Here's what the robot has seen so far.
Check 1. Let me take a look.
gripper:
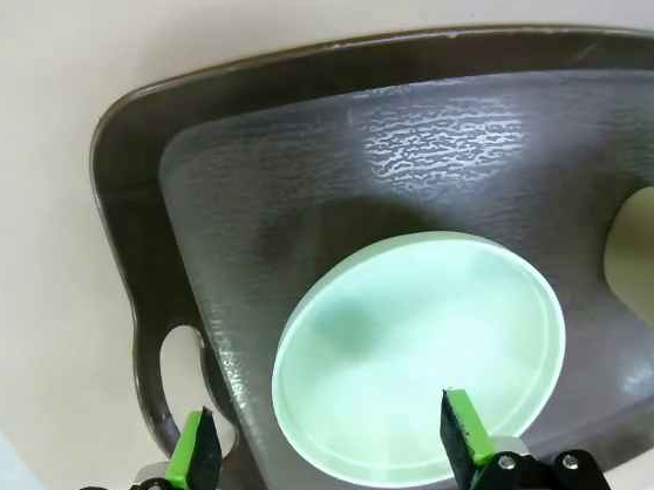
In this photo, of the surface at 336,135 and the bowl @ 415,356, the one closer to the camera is the surface at 336,135.
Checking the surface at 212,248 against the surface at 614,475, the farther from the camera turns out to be the surface at 614,475.
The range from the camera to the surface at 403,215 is 19 cm.
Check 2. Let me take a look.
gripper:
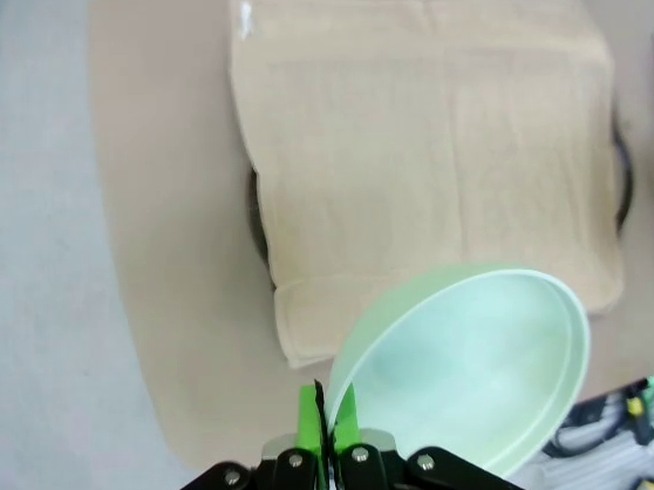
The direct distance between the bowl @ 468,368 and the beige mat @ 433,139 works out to 29 cm.
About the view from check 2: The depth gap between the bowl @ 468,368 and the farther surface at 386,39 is 20 cm.
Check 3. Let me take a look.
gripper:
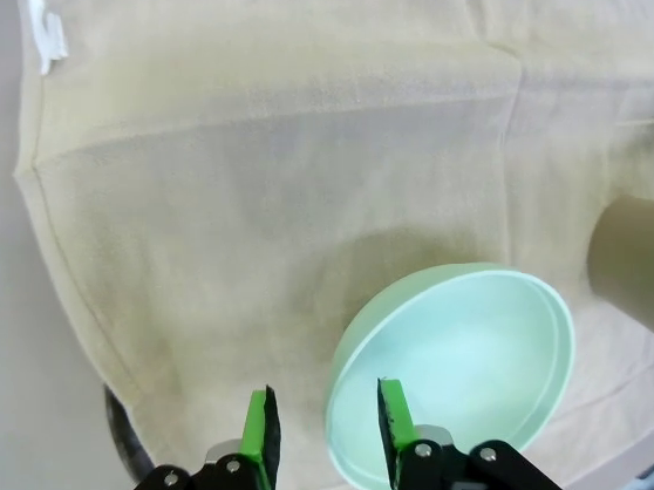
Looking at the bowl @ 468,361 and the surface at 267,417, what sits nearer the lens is the surface at 267,417.
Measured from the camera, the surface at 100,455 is 19 cm away.
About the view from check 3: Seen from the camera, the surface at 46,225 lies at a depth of 15 cm.
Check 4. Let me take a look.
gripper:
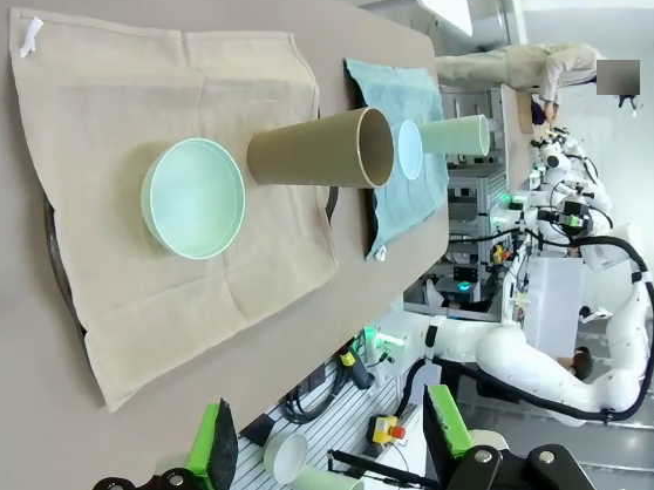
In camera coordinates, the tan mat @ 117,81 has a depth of 37 cm.
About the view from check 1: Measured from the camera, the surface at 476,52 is 16 cm away.
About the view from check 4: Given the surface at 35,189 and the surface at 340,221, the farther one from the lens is the surface at 340,221.
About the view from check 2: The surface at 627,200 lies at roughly 47 cm from the camera.
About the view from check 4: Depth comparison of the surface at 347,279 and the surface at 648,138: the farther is the surface at 648,138.
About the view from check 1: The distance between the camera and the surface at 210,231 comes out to 18 cm.
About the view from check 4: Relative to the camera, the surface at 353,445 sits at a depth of 119 cm.
